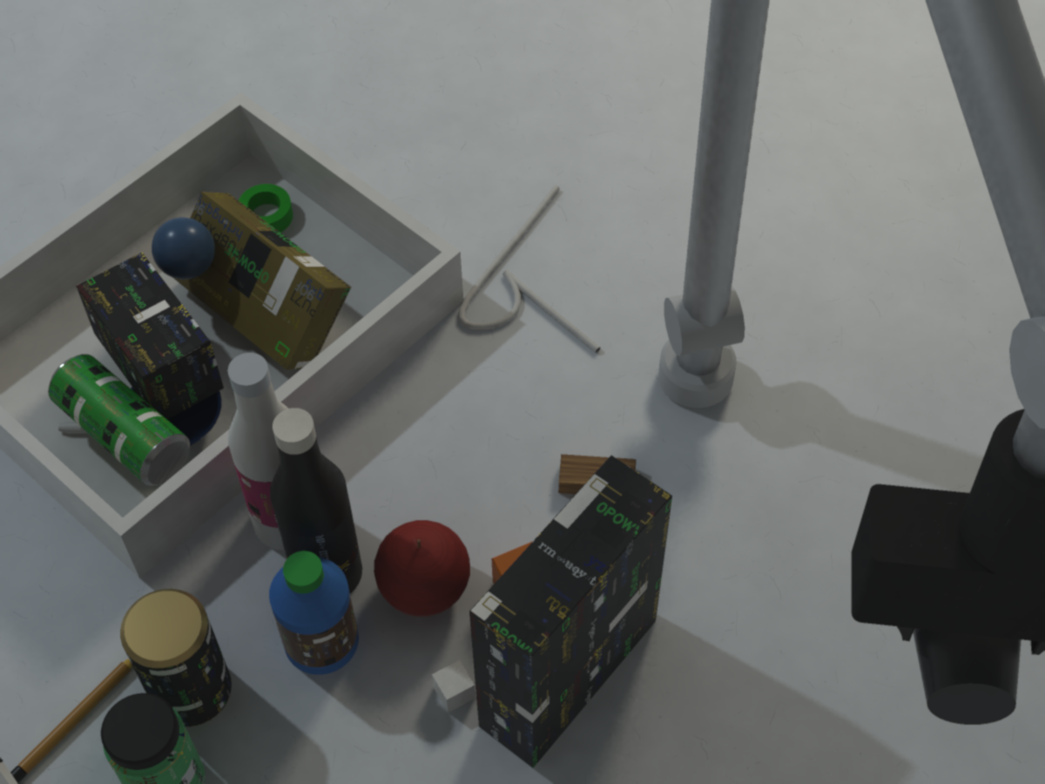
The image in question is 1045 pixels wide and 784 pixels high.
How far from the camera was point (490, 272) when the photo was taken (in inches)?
61.07

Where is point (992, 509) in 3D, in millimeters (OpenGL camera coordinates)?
(239, -60, -821)

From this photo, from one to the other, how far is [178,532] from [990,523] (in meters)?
0.77

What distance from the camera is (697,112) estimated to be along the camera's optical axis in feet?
5.49

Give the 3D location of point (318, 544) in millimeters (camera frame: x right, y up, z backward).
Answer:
(-162, -121, -1278)

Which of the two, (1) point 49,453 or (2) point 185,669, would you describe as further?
(1) point 49,453

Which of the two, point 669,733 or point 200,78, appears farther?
point 200,78

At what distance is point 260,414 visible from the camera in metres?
1.24

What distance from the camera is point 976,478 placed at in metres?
0.84

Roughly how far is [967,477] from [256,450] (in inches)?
24.53

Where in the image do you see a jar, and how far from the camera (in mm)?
(150, 743), 1174 mm

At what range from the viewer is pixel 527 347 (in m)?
1.51

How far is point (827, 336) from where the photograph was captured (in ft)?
4.96

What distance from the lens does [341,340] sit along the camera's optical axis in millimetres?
1422

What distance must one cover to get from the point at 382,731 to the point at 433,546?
0.15 m

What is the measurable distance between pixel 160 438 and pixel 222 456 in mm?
54

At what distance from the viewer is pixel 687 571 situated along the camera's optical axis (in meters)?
1.38

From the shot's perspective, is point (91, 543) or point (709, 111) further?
point (91, 543)
